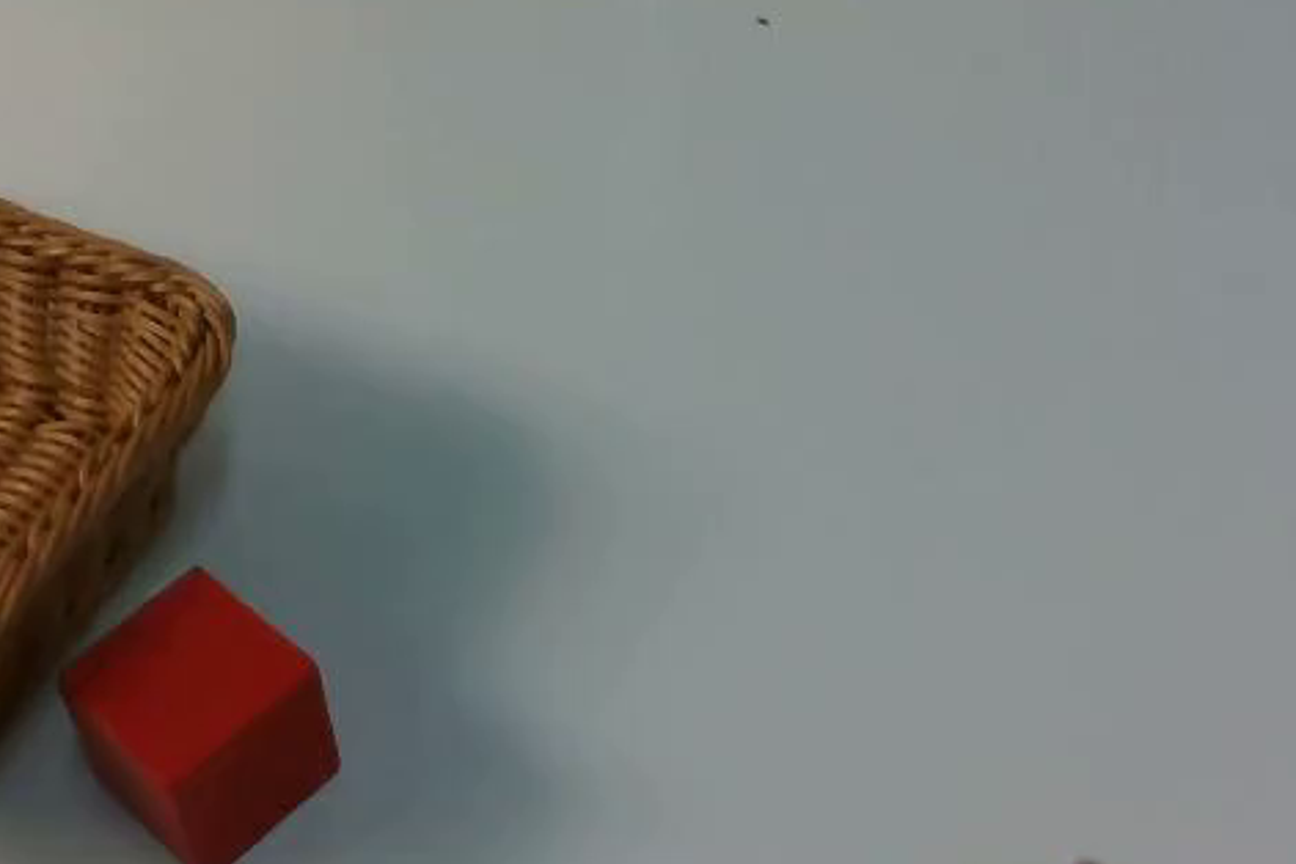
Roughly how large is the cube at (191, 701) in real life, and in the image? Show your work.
Real size: about 6.8 cm
Edge pixels: (121, 619), (287, 814)
Size in the image = sqrt((287 - 121)^2 + (814 - 619)^2) = 256 px
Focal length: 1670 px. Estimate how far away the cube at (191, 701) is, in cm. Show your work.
Distance = focal length * real size / size in the image = 1670 * 6.8 / 256 = 44.4 cm
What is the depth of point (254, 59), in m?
0.68
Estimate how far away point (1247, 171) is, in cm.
58.5
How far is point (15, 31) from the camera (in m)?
0.70
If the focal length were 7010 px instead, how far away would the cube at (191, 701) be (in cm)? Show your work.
Distance = focal length * real size / size in the image = 7010 * 6.8 / 256 = 186.2 cm
